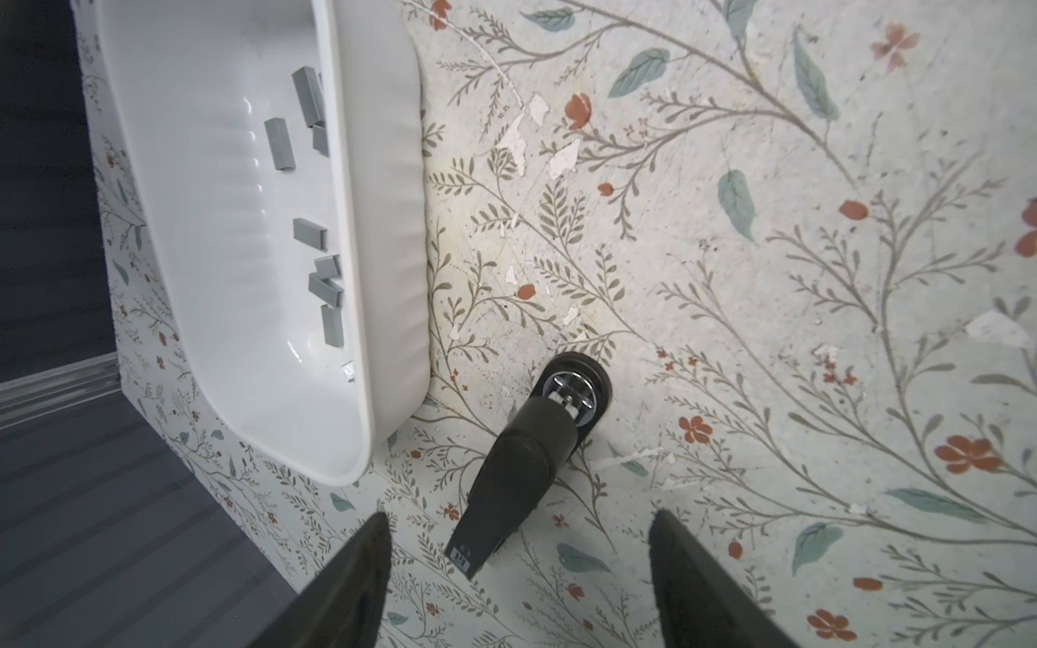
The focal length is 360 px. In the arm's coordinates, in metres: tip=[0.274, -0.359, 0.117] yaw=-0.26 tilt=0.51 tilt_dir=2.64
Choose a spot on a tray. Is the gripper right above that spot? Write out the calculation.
Tray: pixel (386, 224)
Where the gripper would land: (614, 366)
Error right in the picture ~ -0.101 m
Error up in the picture ~ 0.063 m
Picture right, in the arm's axes = (cos(yaw), sin(yaw)) = (cos(-0.26), sin(-0.26)) = (0.966, -0.257)
Picture up, in the arm's axes = (-sin(yaw), cos(yaw)) = (0.257, 0.966)
Move = error right * picture right + error up * picture up = -0.101 * (0.966, -0.257) + 0.063 * (0.257, 0.966) = (-0.081, 0.087) m
Target = tip + move = (0.274, -0.359) + (-0.081, 0.087) = (0.193, -0.272) m
Distance to move = sqrt((-0.081)**2 + 0.087**2) = 0.119 m
Lined up (within 0.02 m)? 0.119 >= 0.02, so no
